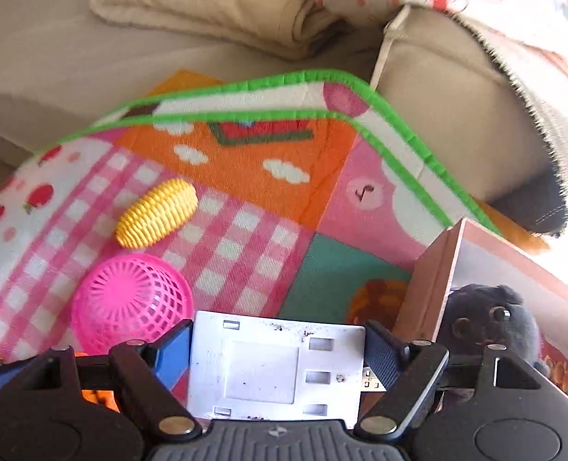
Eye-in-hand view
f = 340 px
How far do you reckon the surface at (394, 49) is from the surface at (253, 19) in m? Just the number.
Answer:
0.268
How far is the surface at (253, 19) from where the picture was taken in m? Just the number.
Answer:
0.422
How far does the camera sit from the surface at (387, 57) in m? Just the number.
Answer:
0.256
From the camera, how far is the surface at (174, 21) in m? Just the number.
Answer:
0.487
